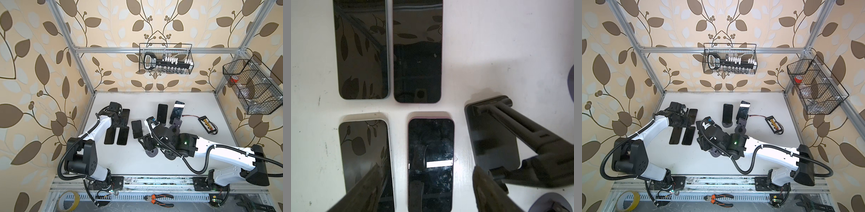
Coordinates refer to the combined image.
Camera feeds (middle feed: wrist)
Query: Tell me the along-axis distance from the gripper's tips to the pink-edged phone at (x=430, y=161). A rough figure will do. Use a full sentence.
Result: The fingertips would come level with the pink-edged phone at (x=430, y=161) after a forward move of 0.07 m.
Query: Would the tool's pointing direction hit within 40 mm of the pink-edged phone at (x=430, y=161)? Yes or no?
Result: no
